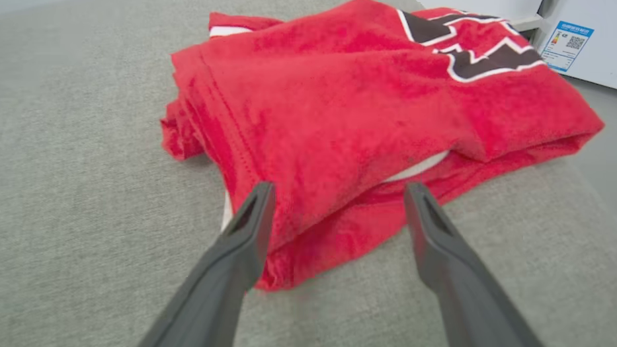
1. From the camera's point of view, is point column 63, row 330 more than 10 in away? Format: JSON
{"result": false}
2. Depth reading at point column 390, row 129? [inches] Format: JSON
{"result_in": 6}
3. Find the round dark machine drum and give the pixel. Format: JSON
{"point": null}
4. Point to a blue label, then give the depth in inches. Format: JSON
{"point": [564, 43], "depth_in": 26}
